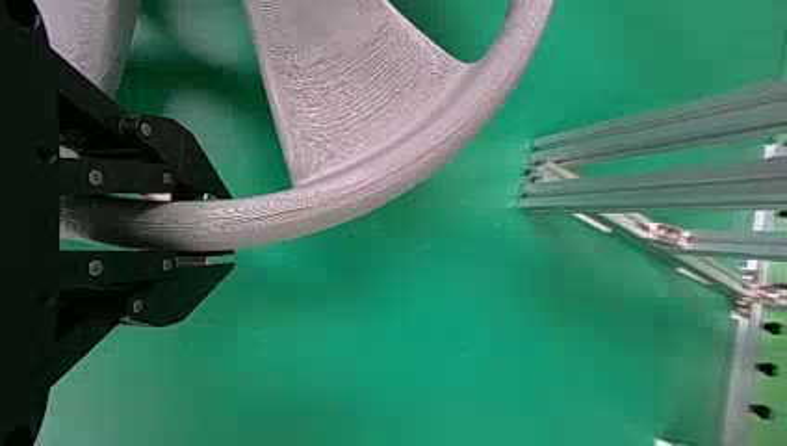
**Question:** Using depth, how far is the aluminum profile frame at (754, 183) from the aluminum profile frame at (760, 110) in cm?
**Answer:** Looks like 3.9 cm.

